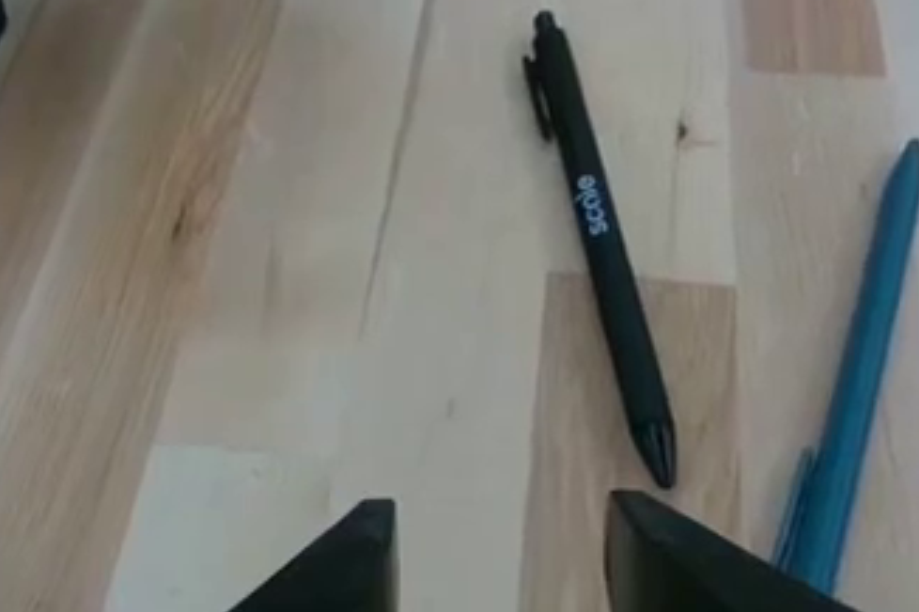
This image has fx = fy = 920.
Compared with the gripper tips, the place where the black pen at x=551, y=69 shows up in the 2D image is higher.
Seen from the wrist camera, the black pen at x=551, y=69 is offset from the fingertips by 28 millimetres right.
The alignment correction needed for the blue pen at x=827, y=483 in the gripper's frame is 79 millimetres right and 33 millimetres down.
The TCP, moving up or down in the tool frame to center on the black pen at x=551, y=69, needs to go 49 millimetres up.
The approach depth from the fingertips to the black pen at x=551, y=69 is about 173 millimetres.
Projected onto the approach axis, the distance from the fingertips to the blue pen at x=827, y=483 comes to 79 millimetres.
